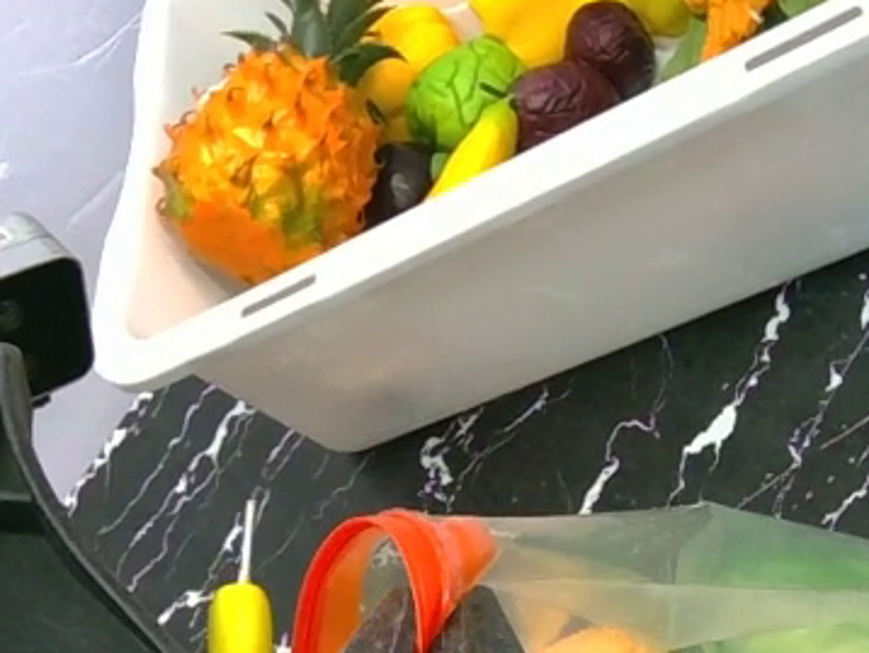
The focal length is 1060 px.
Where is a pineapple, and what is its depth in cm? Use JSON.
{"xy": [268, 171], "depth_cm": 46.3}
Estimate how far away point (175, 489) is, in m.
0.625
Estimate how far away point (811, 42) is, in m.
0.323
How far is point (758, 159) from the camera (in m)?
0.376
